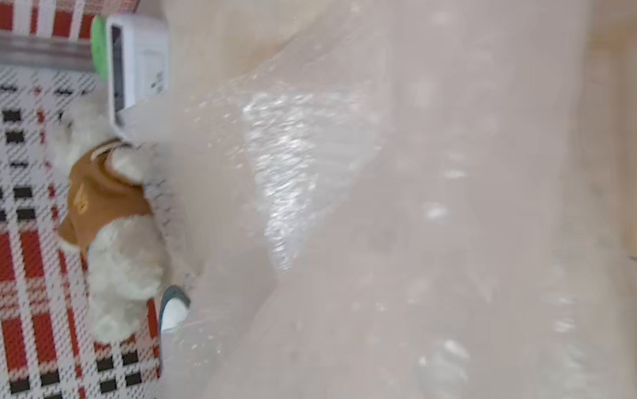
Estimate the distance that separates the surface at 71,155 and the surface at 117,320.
Between the surface at 71,155 and the surface at 117,320, the distance is 21.2 centimeters.

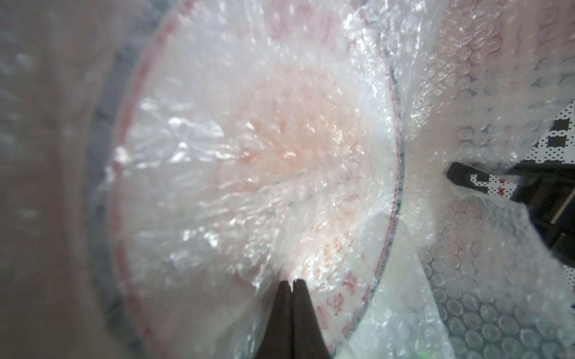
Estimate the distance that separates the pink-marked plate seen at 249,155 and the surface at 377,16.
Between the pink-marked plate seen at 249,155 and the surface at 377,16, the distance is 10.3 centimeters.

